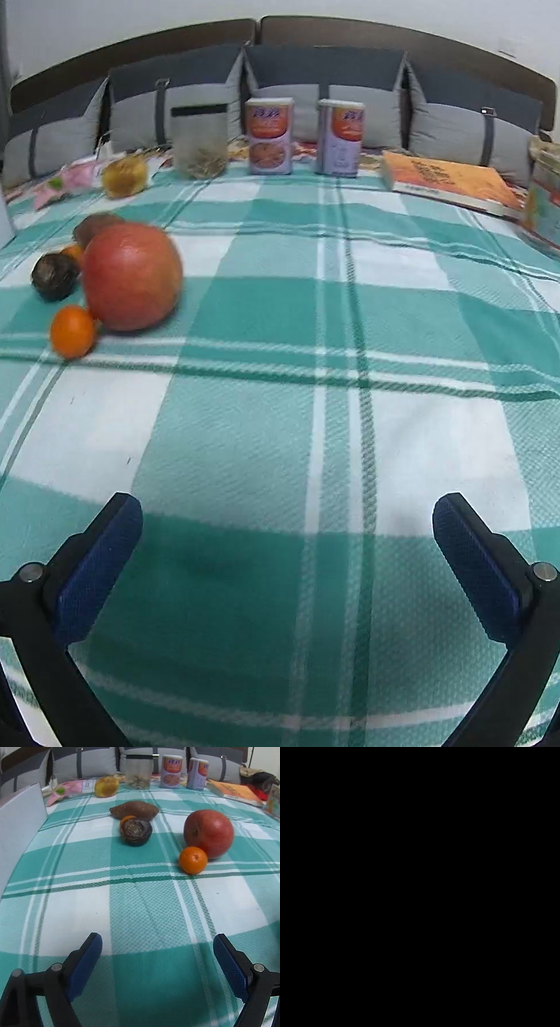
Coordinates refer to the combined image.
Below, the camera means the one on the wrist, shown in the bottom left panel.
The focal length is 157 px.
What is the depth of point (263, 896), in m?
0.17
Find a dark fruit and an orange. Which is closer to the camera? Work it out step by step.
Dark fruit: pixel (135, 831), depth ≈ 20.0 cm
Orange: pixel (193, 859), depth ≈ 17.0 cm
Depths: 17.0 < 20.0
Answer: orange
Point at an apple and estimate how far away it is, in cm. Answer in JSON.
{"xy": [208, 833], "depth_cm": 16.7}
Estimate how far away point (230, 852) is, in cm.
22.2
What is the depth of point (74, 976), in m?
0.07
